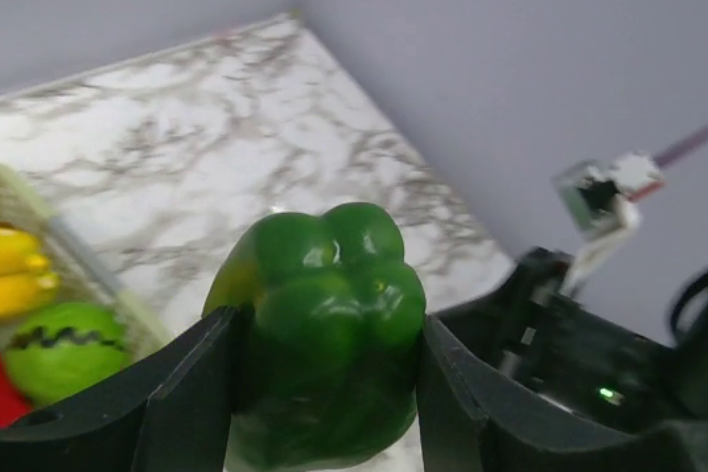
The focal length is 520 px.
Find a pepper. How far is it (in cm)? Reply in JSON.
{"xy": [316, 296], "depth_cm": 12.2}
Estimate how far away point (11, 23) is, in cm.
46.6
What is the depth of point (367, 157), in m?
0.713
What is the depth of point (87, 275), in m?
0.403
